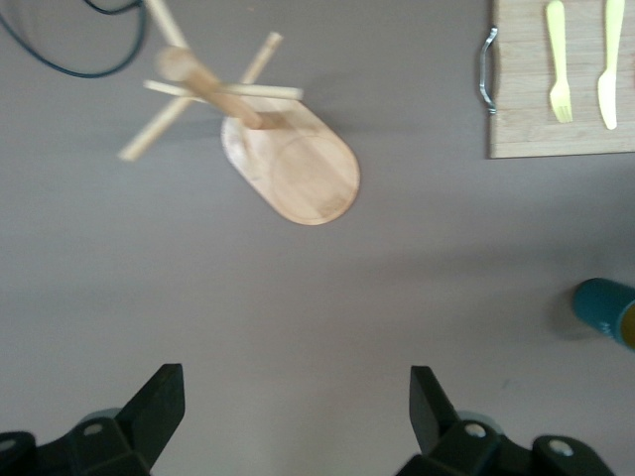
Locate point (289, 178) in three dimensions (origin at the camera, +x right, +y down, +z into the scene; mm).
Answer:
(-46, -94, 560)

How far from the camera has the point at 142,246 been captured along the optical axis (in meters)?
0.59

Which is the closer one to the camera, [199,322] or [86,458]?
[86,458]

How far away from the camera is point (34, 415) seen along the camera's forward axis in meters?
0.63

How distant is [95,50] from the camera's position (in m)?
0.55

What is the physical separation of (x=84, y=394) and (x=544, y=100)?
2.743 ft

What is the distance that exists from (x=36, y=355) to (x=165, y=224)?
31.0cm

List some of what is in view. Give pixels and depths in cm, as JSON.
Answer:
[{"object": "cup", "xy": [605, 310], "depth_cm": 52.5}, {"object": "rack", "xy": [299, 174], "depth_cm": 55.9}]

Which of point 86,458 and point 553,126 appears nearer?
point 86,458

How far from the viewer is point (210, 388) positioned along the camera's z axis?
62.4 cm

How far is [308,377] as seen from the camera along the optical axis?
619 mm

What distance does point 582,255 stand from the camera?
583 millimetres

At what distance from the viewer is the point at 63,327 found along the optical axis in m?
0.61

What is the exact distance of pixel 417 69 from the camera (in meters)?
0.54

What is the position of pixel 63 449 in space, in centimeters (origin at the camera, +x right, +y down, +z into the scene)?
(-6.9, 5.6, 10.3)

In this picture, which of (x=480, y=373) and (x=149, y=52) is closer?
(x=149, y=52)

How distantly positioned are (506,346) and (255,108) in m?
0.53

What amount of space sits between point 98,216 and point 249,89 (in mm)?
391
